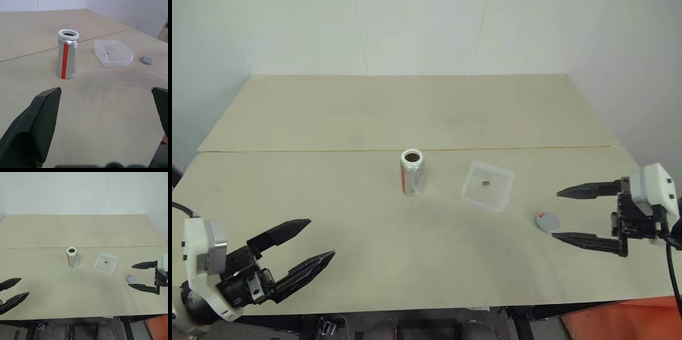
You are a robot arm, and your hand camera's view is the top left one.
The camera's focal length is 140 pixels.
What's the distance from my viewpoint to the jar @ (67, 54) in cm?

30.6

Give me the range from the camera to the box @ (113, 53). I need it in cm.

48.8

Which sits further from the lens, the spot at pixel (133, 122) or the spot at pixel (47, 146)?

spot at pixel (133, 122)

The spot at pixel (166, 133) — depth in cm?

8.1

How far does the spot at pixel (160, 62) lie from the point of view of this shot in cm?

50.4

